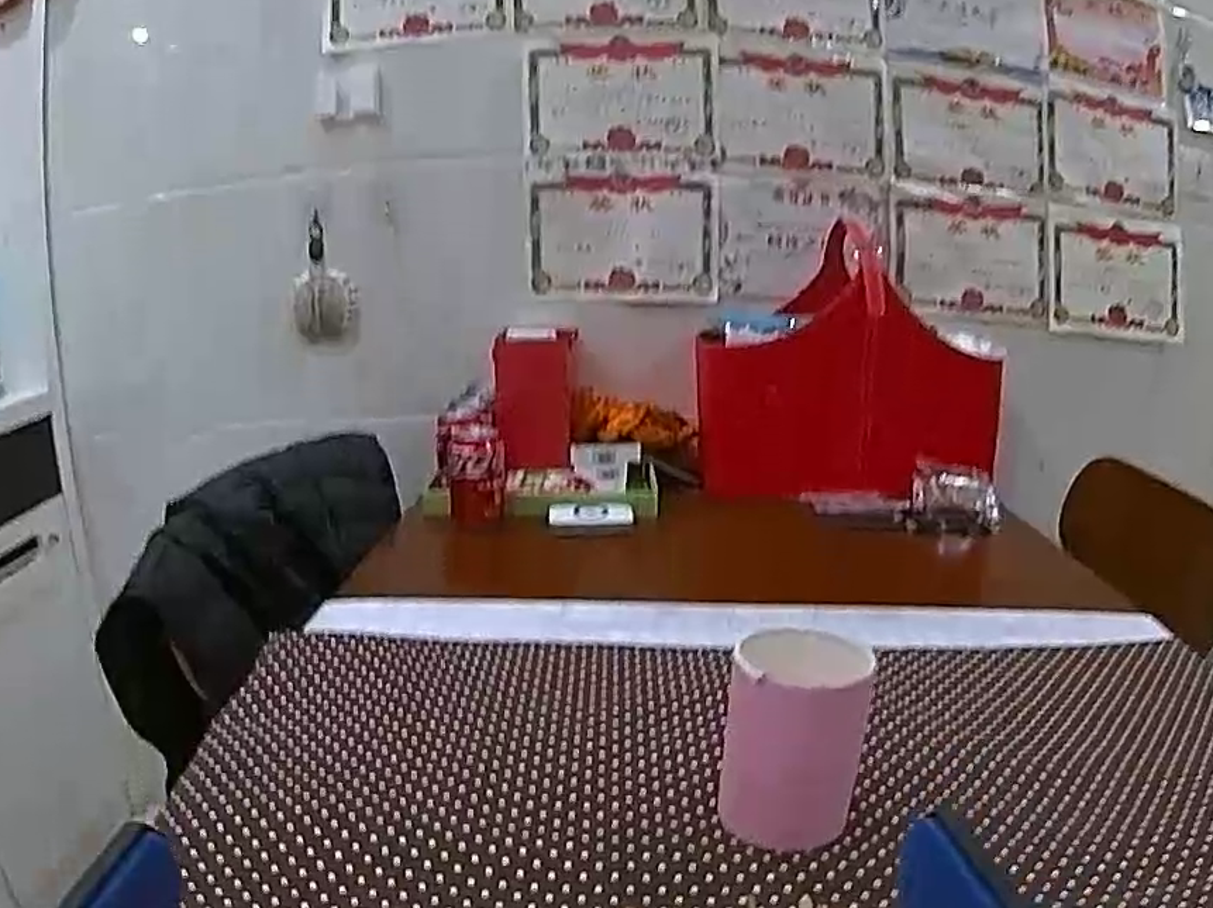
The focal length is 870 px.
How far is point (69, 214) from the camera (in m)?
1.218
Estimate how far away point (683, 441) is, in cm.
116.5
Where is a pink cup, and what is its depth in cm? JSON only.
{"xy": [800, 690], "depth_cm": 42.9}
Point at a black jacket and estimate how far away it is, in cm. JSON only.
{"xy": [245, 556], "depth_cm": 84.2}
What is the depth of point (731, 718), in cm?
47.1
